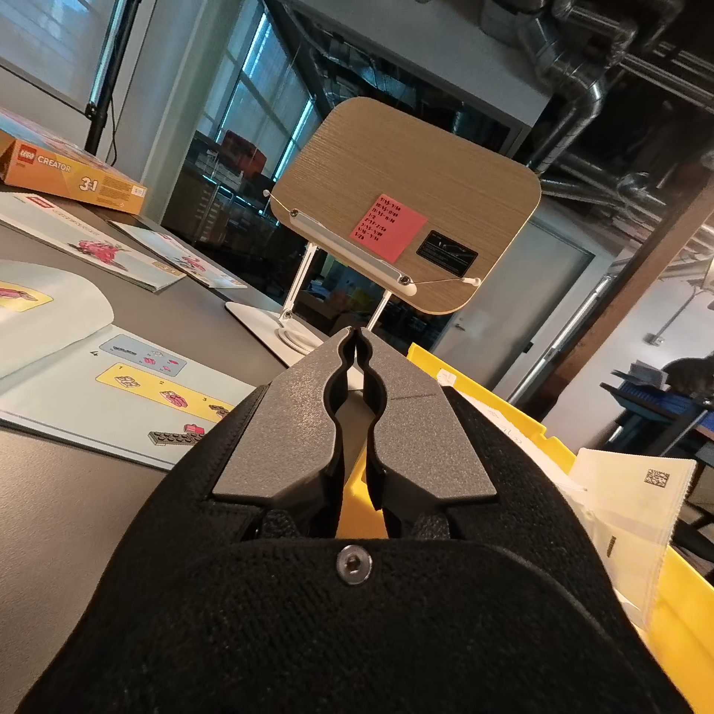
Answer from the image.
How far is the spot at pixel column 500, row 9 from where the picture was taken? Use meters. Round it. 2.03 m
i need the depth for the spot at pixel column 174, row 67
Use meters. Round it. 2.60 m
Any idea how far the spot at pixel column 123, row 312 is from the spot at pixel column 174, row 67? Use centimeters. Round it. 366 cm
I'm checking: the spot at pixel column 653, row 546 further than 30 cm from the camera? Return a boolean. False
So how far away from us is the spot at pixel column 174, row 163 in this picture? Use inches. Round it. 120 in
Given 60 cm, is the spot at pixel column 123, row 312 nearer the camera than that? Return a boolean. True
